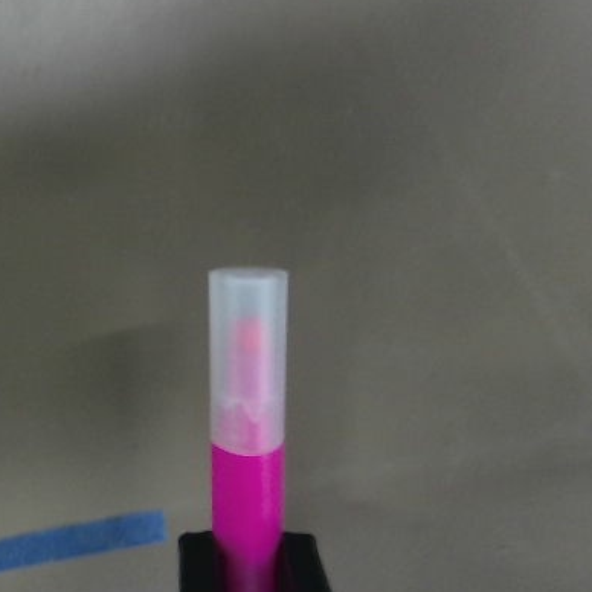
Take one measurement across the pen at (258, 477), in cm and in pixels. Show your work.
Actual size ≈ 1.4 cm
Edge pixels: (212, 477), (283, 477)
Apparent size = 283 - 212 = 71 px
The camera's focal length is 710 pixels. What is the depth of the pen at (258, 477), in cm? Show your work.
Depth = focal length · actual size / apparent size = 710 · 1.4 / 71 = 14.0 cm
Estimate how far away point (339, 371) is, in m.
0.18
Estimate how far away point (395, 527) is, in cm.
19.3
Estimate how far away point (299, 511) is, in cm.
19.4
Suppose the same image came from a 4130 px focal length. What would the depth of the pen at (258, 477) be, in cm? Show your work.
Depth = focal length · actual size / apparent size = 4130 · 1.4 / 71 = 81.4 cm
